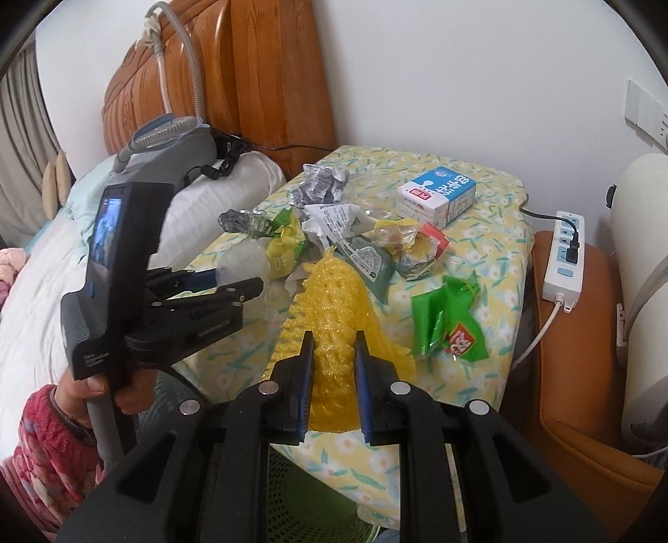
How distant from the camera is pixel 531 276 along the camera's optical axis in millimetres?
331

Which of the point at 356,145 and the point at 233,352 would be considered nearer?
the point at 233,352

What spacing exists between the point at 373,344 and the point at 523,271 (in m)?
0.236

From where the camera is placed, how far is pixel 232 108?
43.4cm

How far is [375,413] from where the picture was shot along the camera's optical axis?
0.069 meters

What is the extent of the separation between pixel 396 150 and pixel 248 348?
454 millimetres

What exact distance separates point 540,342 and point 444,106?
1.424ft

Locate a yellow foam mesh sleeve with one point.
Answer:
(334, 308)

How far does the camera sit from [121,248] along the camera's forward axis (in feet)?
0.311

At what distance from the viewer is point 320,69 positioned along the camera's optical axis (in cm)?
41.9

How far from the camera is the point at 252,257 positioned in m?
0.243

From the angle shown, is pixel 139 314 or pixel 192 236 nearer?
pixel 139 314

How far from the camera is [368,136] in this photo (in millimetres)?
518

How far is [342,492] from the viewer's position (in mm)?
147

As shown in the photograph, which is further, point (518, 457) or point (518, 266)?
point (518, 266)

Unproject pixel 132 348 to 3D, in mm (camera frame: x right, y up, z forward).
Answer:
(-106, -39, 102)

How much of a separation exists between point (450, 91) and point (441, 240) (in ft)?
1.120

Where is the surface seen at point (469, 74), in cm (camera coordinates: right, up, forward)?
(24.5, 36.1, 30.6)
